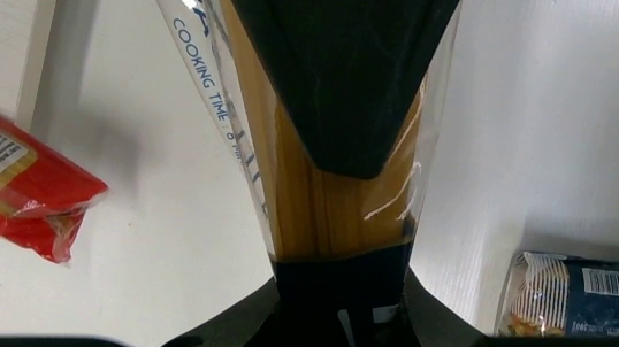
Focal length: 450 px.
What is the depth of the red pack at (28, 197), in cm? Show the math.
Physical size ~ 7.0 cm
Edge pixels: (6, 238), (55, 150)
Apparent size = sqrt((55 - 6)**2 + (238 - 150)**2) = 101 px
Depth = focal length * physical size / apparent size = 450 * 7.0 / 101 = 31.2 cm
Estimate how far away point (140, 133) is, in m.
0.40
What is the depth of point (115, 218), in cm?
41.6
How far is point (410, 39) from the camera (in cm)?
6.9
